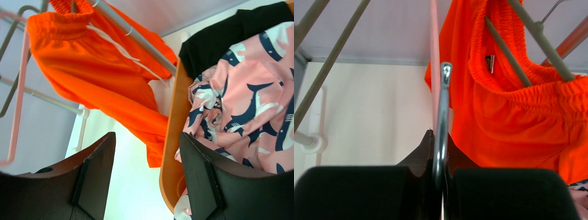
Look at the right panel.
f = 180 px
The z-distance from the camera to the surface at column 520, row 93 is 23.5cm.
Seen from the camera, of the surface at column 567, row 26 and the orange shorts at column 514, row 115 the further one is the surface at column 567, row 26.
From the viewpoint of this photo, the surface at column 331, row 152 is 51.0cm away.
